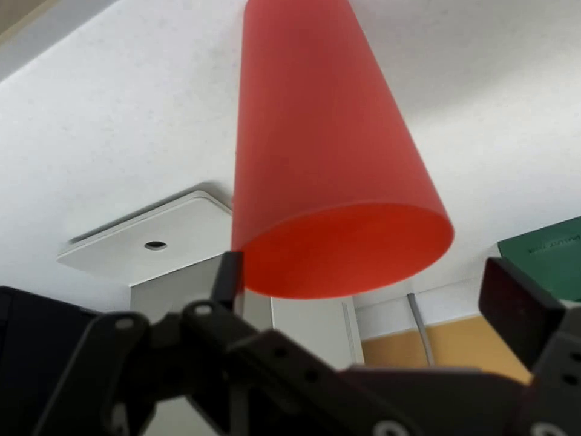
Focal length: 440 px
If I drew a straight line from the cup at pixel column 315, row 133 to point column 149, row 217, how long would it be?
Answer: They're about 25.9 centimeters apart.
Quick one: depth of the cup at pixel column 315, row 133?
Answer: 15.6 centimeters or so.
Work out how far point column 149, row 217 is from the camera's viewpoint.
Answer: Estimated at 37.8 centimeters.
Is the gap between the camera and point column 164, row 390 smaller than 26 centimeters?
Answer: Yes
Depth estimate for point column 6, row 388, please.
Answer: Somewhere near 47.4 centimeters.
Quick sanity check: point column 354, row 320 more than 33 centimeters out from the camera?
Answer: Yes
